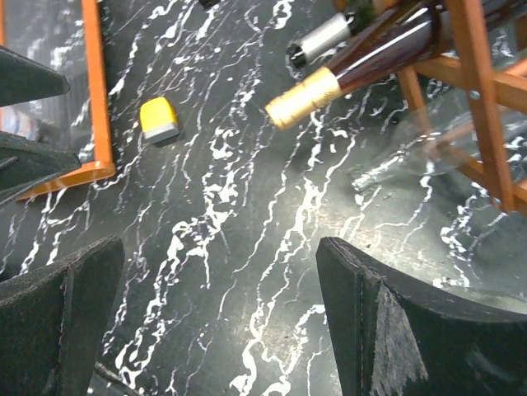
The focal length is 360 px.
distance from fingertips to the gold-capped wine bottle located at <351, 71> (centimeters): 21.8
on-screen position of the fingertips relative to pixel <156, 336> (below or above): above
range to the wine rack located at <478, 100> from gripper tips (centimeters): 22.9
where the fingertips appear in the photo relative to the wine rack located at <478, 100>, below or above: below
